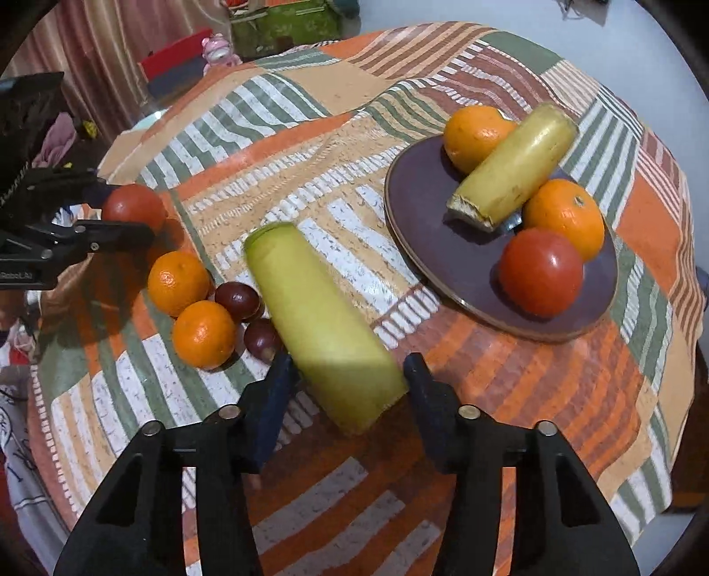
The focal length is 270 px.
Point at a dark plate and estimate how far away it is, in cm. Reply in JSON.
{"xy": [456, 257], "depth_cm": 15.5}
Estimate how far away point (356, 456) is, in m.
0.106
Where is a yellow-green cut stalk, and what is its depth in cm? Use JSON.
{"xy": [355, 379], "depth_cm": 9.7}
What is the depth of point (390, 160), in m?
0.196
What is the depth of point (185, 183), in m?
0.191
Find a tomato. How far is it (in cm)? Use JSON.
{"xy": [540, 269], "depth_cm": 10.9}
